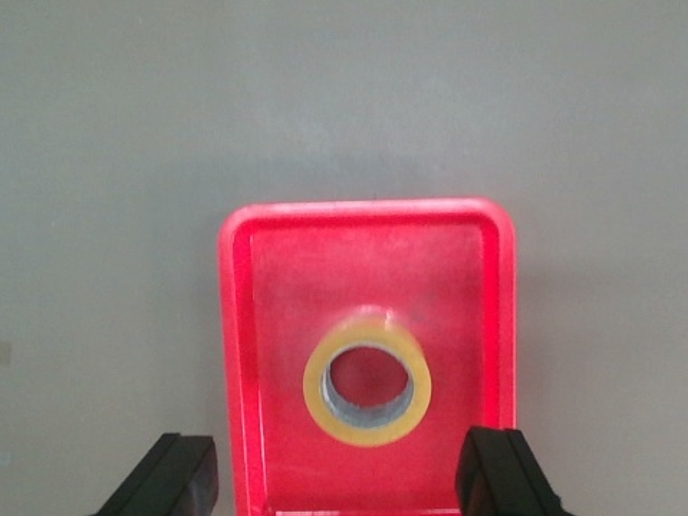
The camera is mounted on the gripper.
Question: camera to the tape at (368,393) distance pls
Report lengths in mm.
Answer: 538 millimetres

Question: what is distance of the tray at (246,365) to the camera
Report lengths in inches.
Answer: 20.7 inches

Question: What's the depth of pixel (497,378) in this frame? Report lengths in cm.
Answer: 50.1 centimetres

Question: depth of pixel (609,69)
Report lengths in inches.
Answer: 19.3 inches

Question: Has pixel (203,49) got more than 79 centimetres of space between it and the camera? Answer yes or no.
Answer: no

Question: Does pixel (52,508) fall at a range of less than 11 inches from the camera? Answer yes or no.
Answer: no

